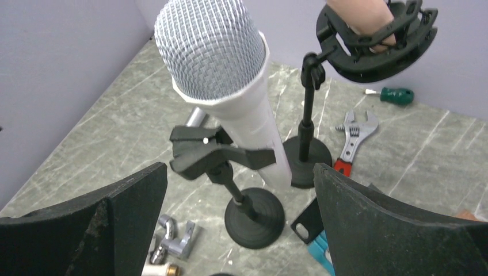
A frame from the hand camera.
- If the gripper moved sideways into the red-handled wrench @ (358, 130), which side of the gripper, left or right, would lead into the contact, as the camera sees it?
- right
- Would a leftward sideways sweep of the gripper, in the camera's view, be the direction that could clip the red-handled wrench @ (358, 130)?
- no
